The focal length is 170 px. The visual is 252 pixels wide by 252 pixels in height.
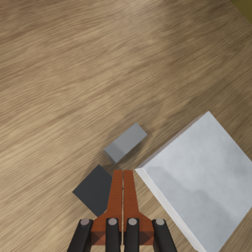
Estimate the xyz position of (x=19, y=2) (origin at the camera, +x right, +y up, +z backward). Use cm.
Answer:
(-19.0, 22.0, -31.2)

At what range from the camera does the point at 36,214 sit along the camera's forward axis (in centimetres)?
22.5

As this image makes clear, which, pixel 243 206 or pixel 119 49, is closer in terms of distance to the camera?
pixel 243 206

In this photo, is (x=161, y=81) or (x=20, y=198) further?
(x=161, y=81)

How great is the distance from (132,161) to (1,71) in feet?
0.807

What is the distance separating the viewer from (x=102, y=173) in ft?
0.705

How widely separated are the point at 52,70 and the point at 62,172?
0.538ft

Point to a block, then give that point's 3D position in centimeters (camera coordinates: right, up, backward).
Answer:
(124, 143), at (-0.2, -2.5, -24.6)

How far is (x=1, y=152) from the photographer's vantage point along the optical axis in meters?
0.237

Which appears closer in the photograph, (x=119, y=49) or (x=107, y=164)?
(x=107, y=164)

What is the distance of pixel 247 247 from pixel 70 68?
40.2 cm

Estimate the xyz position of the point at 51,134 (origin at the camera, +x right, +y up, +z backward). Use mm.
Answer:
(-110, -12, -258)

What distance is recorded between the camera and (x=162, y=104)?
0.312 meters

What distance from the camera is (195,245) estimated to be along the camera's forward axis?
0.783 feet

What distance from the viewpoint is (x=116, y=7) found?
0.356 m

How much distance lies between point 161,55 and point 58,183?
29.3 cm

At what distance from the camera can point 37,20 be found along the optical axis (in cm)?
30.9

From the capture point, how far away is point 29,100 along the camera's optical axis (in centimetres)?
26.5

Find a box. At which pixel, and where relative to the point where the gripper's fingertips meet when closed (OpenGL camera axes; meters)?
(204, 182), offset (0.111, -0.036, -0.092)
